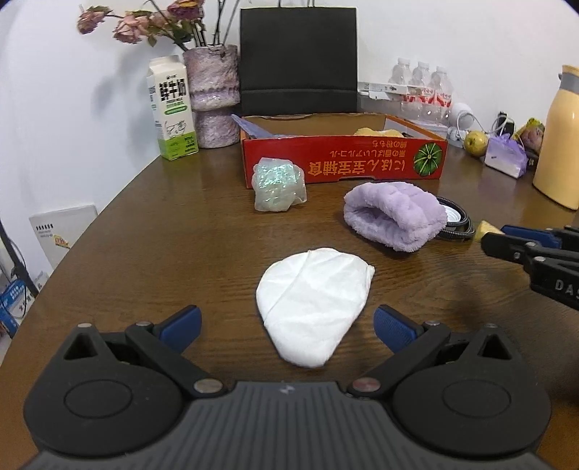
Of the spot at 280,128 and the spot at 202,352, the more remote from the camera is the spot at 280,128.
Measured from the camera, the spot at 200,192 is 37.3cm away.
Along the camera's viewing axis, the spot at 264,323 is 18.4cm out.
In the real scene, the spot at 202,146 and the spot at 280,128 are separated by 18.7cm, point to point.
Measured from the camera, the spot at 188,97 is 48.4cm away.
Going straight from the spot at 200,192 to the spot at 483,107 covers 85.9cm.
